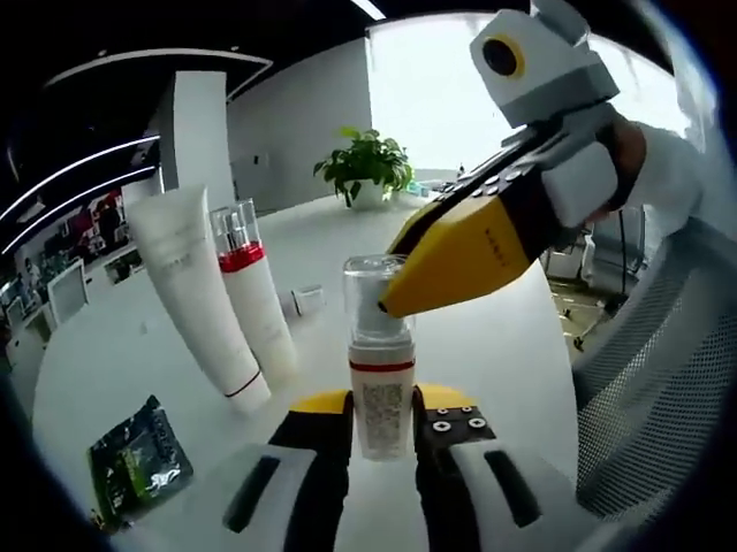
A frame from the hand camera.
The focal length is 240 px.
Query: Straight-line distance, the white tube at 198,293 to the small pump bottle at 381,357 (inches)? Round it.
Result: 5 in.
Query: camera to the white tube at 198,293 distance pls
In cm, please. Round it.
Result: 13 cm.
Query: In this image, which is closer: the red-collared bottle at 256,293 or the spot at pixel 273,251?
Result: The red-collared bottle at 256,293.
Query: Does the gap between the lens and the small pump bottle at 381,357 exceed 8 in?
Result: No.
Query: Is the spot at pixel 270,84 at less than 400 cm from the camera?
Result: Yes.
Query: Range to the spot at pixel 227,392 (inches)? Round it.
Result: 6 in.
